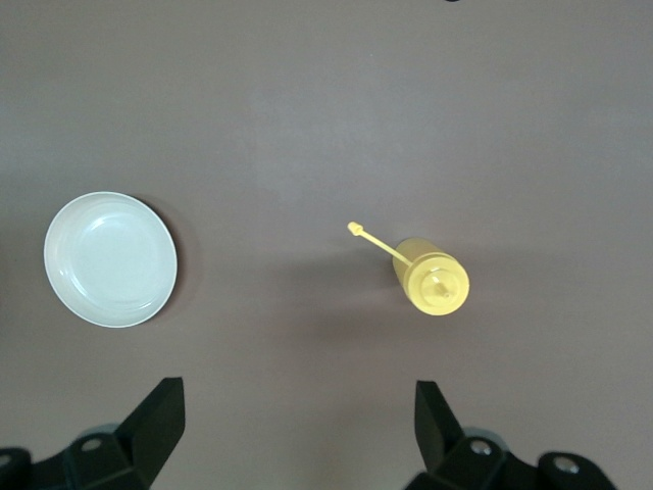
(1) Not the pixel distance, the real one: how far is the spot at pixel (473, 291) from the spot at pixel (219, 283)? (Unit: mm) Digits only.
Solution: 368
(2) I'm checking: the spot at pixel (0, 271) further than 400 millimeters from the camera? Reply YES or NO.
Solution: YES
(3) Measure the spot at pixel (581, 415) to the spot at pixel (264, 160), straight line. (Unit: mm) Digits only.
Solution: 592
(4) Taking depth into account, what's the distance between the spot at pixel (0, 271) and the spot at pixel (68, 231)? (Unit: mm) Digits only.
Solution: 141
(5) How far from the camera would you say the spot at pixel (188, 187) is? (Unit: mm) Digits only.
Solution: 567
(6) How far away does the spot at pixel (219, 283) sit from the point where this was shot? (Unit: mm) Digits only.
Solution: 583
